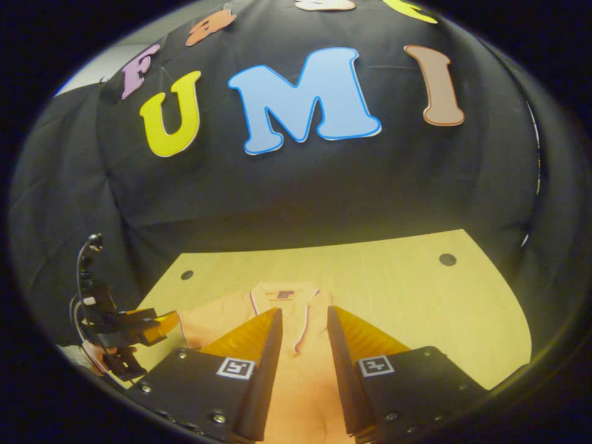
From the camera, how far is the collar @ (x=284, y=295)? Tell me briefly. Roughly 47.5 cm.
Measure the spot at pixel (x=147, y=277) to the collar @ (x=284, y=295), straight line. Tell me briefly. Straight line: 117.4 cm.
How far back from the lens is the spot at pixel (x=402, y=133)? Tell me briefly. Close to 47.9 cm.
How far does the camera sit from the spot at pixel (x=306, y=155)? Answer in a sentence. It's roughly 58.5 cm from the lens.
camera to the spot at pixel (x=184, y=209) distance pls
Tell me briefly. Estimated at 75.0 cm.
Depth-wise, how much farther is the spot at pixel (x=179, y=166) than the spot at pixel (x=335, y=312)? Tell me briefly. 53.9 cm.
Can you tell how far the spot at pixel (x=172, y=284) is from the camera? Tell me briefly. About 62.8 cm.
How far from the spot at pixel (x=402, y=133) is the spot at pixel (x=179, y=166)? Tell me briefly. Around 81.6 cm, point to point.
